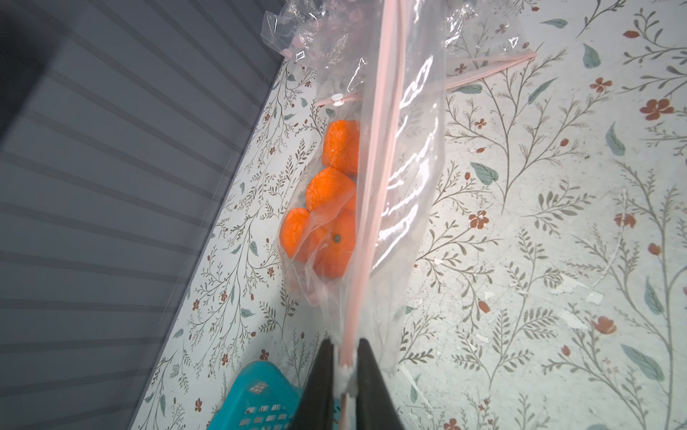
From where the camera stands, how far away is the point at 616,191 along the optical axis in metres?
0.204

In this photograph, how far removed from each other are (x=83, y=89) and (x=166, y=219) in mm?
209

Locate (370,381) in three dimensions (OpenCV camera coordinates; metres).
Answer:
(0.008, 0.046, 0.072)

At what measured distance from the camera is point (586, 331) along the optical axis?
0.187 metres

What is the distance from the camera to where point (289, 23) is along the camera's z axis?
0.420 meters

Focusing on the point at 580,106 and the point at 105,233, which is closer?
the point at 580,106

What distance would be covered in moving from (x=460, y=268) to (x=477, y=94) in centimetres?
19.9

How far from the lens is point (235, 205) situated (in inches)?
18.47

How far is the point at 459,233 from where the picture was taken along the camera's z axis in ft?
0.834

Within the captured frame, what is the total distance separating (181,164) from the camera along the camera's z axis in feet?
1.485

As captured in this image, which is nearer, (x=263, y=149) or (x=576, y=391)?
(x=576, y=391)

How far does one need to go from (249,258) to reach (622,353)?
0.426 metres

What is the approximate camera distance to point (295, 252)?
28.6 cm

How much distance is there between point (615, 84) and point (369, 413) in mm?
341

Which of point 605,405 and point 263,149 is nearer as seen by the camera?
point 605,405

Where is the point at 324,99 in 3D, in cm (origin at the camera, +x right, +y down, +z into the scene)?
(-3.4, -18.9, 42.3)

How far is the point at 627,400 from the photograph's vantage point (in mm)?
168
